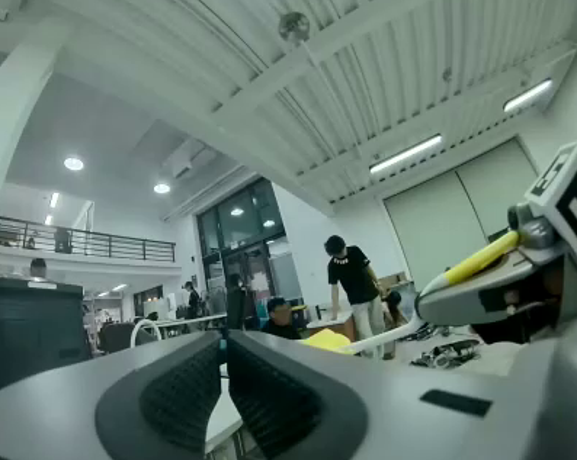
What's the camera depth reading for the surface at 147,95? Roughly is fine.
119 centimetres.
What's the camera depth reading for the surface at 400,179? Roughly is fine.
479 centimetres.
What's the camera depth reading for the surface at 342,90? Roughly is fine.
215 centimetres.
